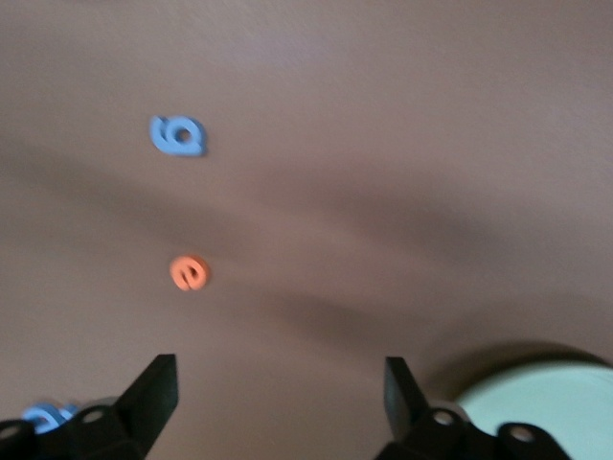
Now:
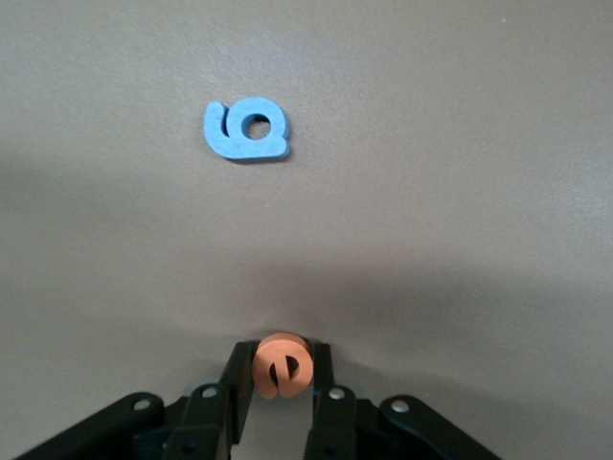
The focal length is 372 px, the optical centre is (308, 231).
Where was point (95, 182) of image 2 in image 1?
[84, 163]
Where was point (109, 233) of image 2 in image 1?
[97, 195]
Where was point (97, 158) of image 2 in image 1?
[84, 147]
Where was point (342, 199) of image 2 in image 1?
[240, 180]
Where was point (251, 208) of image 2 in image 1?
[184, 183]
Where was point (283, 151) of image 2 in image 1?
[199, 152]
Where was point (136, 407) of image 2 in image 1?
on the gripper
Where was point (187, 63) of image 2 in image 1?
[136, 87]
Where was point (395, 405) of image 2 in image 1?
on the gripper
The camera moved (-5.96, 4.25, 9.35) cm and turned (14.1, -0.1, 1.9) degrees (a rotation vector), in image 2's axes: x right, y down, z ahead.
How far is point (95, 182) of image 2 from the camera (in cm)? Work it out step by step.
Same point in image 1: (84, 163)
Lens distortion: small
Without the rotation = (84, 163) rotated by (-14.1, 0.1, -1.9) degrees = (87, 263)
Disparity in y = 263 - 182 = 81 px
Pixels from centre = 263 - 231 = 32 px
Depth = (focal length · move down - pixels from centre · move ahead) / disparity = (372 · 4.25 - 32 · 9.35) / 81 = (1581 - 299.2) / 81 = 1281.8 / 81 = 15.8 cm
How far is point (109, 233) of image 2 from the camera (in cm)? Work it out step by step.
Same point in image 1: (97, 195)
Lens distortion: small
Without the rotation = (97, 195) rotated by (-14.1, 0.1, -1.9) degrees = (96, 294)
Disparity in y = 294 - 233 = 61 px
Pixels from centre = 294 - 231 = 63 px
Depth = (focal length · move down - pixels from centre · move ahead) / disparity = (372 · 4.25 - 63 · 9.35) / 61 = (1581 - 589.05) / 61 = 991.95 / 61 = 16.3 cm
